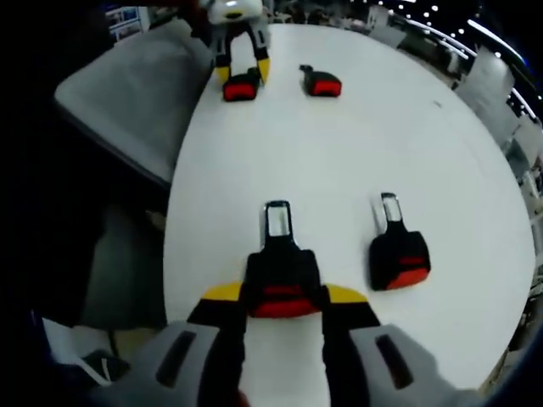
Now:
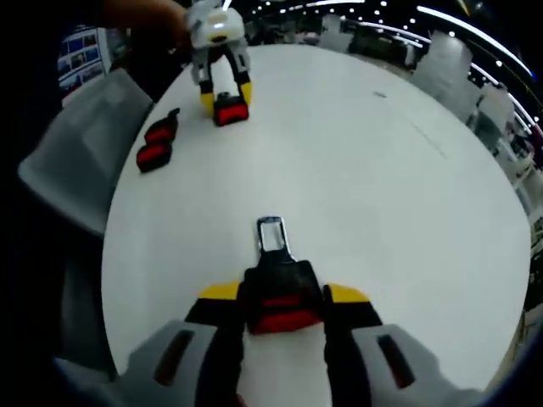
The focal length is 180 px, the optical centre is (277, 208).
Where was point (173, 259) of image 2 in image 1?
[286, 218]
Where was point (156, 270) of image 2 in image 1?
[262, 227]
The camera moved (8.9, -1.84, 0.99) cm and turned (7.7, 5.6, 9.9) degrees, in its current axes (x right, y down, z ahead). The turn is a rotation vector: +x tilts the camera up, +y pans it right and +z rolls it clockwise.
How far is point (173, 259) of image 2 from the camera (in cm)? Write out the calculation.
Same point in image 1: (286, 218)
Lens distortion: too large to triangulate
Depth ≈ 13.7 cm
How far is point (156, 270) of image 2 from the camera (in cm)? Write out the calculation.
Same point in image 1: (262, 227)
Lens distortion: too large to triangulate
Depth ≈ 13.0 cm
